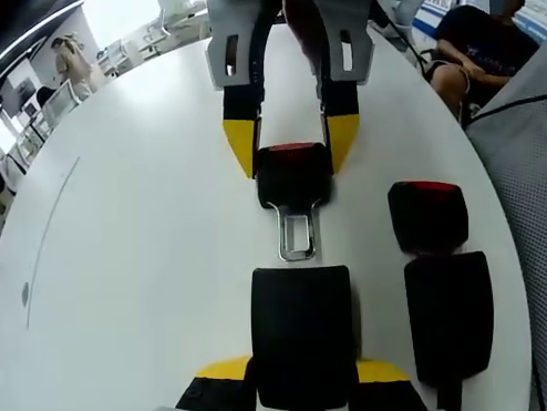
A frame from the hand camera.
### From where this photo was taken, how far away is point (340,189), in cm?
Approx. 16.8 centimeters

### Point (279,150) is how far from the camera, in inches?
Approx. 6.4 inches

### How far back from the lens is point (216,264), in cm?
Approx. 15.2 centimeters

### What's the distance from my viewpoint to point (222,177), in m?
Approx. 0.193 meters

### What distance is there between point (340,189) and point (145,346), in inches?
Approx. 7.2 inches

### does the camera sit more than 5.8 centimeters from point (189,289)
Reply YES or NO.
YES

